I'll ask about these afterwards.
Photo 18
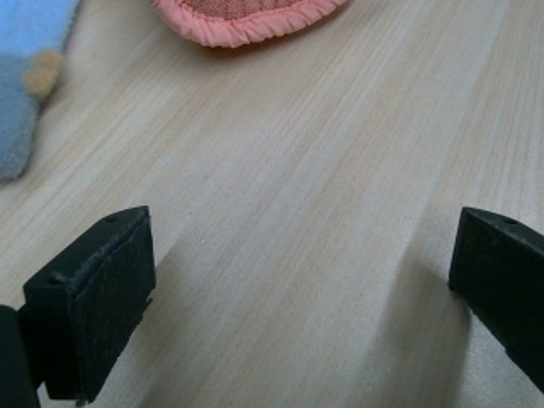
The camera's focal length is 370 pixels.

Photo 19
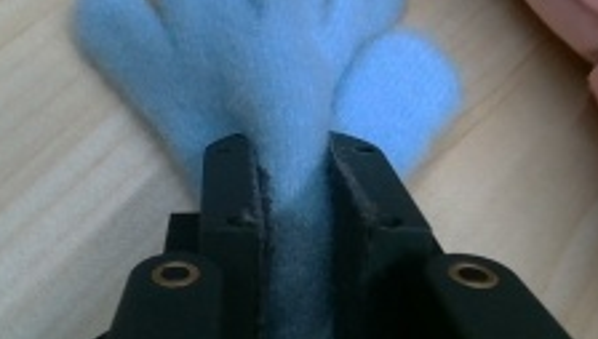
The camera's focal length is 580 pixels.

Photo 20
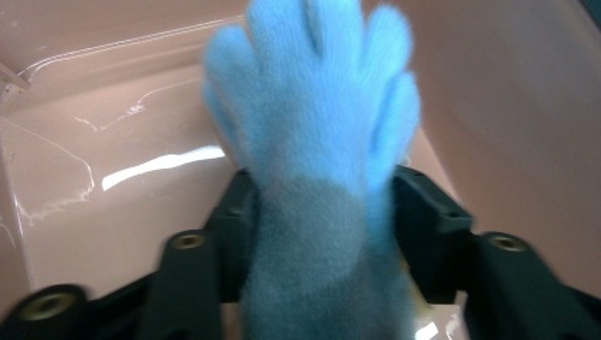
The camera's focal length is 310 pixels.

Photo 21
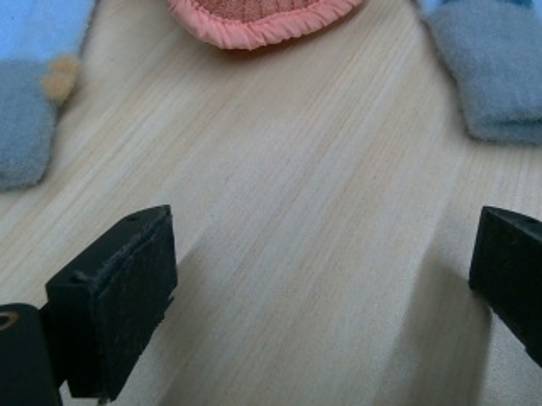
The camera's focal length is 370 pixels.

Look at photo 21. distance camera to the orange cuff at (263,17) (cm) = 13.0
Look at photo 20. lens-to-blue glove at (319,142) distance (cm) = 8.5
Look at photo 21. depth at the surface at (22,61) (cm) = 13.3
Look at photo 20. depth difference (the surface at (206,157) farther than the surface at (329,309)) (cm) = 6.1
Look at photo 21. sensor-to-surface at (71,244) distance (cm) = 11.1
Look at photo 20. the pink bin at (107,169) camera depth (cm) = 12.7
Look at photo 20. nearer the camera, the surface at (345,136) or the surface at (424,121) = surface at (345,136)
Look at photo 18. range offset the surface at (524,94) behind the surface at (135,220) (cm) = 5.6
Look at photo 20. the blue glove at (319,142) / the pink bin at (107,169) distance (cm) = 9.6
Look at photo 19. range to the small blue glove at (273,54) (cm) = 10.1
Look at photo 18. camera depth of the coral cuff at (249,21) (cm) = 13.0
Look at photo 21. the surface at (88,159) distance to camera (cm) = 12.5
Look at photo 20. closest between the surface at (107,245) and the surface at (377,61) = surface at (377,61)
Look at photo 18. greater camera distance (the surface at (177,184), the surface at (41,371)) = surface at (177,184)
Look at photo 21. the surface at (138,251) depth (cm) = 7.2
